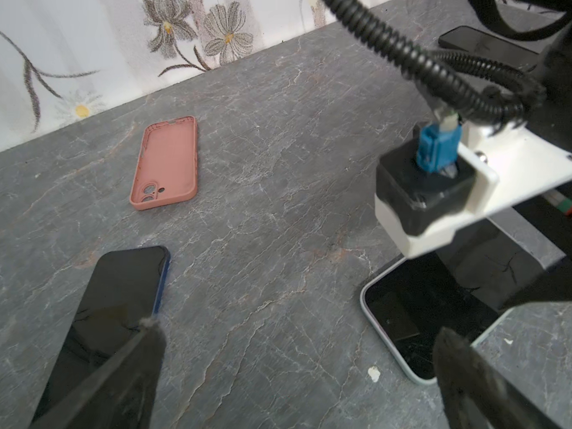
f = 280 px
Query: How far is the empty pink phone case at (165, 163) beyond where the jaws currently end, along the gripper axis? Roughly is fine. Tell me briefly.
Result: About 28 cm, forward only.
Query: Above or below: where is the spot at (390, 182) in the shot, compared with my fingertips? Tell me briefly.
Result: The spot at (390, 182) appears above the fingertips in the shot.
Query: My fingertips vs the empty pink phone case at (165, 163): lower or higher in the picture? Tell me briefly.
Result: In the picture, the fingertips appear lower than the empty pink phone case at (165, 163).
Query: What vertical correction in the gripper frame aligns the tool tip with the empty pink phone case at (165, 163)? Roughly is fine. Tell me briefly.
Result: Move 6 cm down.
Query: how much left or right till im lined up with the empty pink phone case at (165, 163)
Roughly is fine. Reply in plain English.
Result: For the empty pink phone case at (165, 163): 17 cm to the left.
